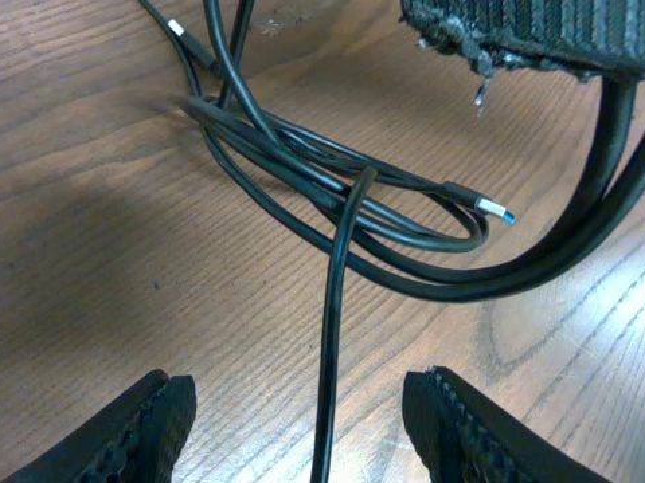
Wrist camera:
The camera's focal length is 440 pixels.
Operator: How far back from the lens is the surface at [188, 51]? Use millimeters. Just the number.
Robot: 257
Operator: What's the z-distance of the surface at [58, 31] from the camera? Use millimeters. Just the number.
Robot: 237
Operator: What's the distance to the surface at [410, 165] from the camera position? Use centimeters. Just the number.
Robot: 29.7
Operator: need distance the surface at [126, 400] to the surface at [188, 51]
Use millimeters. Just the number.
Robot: 237
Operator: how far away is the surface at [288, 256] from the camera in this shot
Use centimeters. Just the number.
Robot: 24.4
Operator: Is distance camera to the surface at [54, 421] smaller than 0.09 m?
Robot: Nope.
